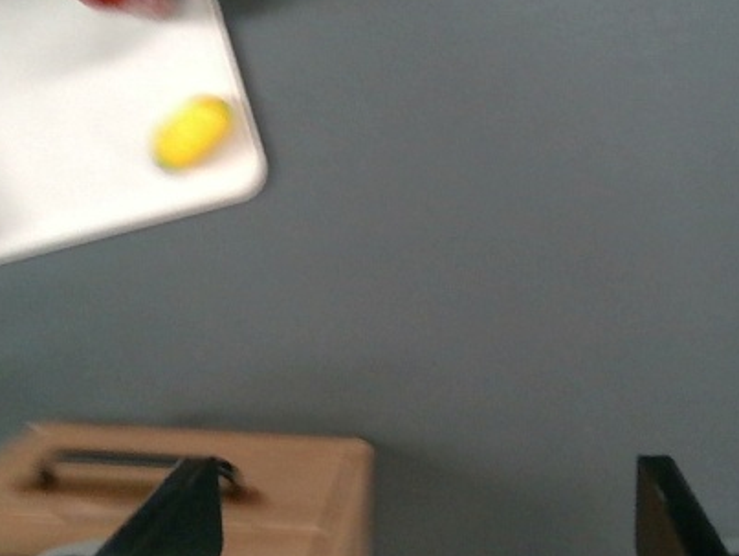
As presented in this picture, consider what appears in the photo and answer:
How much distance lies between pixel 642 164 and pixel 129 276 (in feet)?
1.646

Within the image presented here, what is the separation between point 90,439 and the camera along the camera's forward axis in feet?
2.368

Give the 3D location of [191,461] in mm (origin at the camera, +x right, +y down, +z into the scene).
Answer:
(-33, 35, 143)

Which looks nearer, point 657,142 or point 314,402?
point 657,142

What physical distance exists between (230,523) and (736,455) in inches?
19.67

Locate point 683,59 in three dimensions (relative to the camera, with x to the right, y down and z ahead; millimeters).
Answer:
(288, -201, 606)

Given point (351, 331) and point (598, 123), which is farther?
point (351, 331)

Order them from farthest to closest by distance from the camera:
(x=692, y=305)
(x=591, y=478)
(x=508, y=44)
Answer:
1. (x=591, y=478)
2. (x=692, y=305)
3. (x=508, y=44)

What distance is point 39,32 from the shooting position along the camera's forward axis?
0.658 metres

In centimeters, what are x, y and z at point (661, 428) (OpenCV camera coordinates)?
(29.8, 15.5, 70.1)

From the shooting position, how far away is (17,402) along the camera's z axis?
0.757 metres

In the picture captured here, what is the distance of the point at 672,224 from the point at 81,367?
593 millimetres

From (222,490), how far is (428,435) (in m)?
0.206

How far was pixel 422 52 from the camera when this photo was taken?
63.2 cm

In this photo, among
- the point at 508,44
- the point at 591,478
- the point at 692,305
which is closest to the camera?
the point at 508,44

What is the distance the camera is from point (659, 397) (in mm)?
693

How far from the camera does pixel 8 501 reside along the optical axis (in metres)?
0.618

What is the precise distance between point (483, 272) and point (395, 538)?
0.985ft

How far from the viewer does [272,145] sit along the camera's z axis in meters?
0.668

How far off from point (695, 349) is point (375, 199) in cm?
35.2

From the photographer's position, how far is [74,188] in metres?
0.692

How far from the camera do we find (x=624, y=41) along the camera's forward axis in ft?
1.996

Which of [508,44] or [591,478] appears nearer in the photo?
[508,44]
